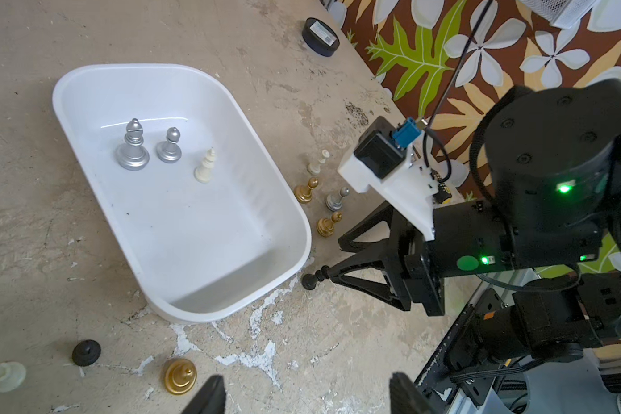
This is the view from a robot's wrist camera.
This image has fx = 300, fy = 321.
Prompt: Suppose a gust pushed the gold pawn seen at (325, 228) leftward in the camera's view. Would that bring it nearer to the silver pawn seen at (167, 148) side to side?
Response: yes

Prompt: Pushed sideways the short way to the frame's border, which border does the silver pawn seen at (167, 148) hit, left or right?
Response: left

